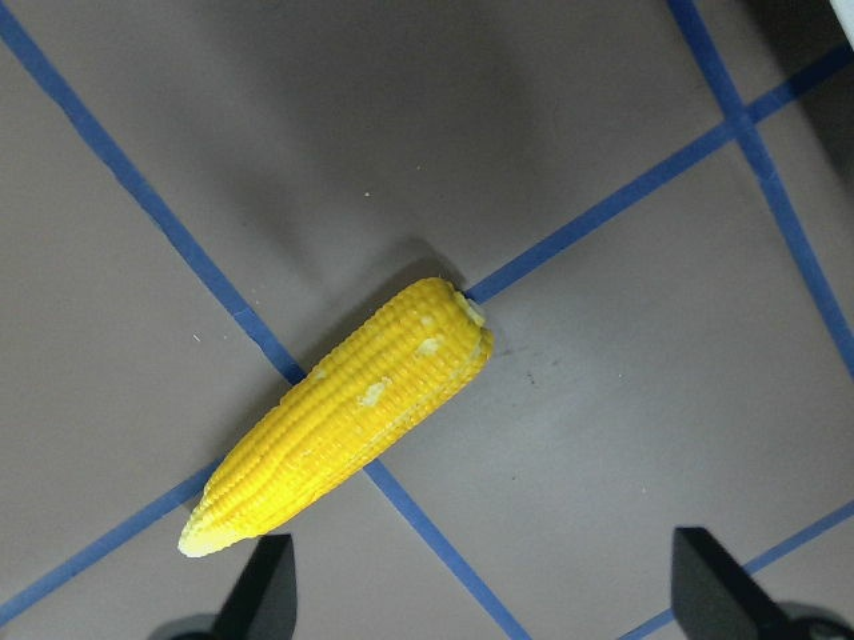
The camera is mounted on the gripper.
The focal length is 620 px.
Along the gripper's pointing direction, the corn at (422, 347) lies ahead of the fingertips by 10 cm.
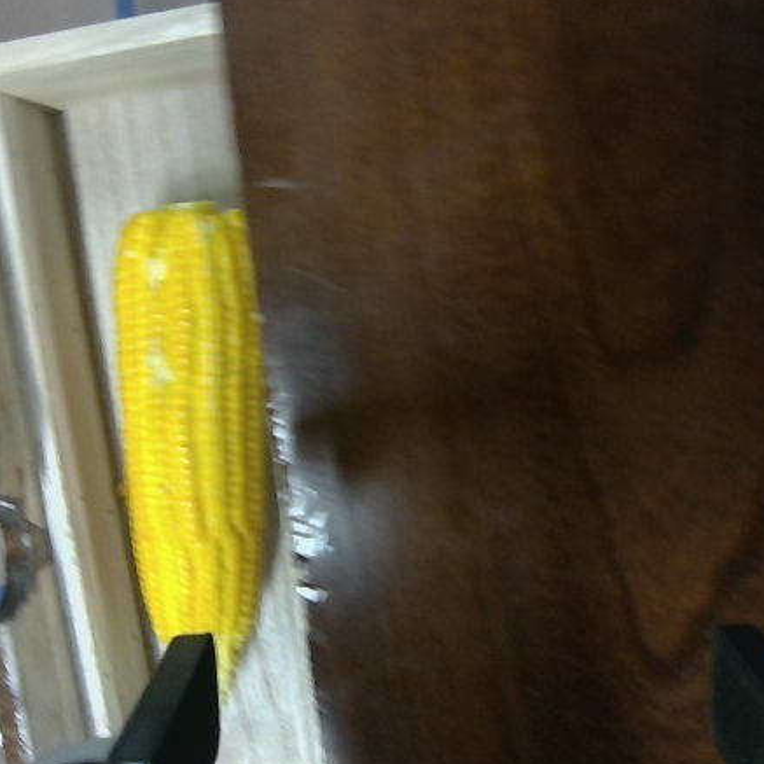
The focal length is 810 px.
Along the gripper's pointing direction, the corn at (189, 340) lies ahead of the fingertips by 11 cm.
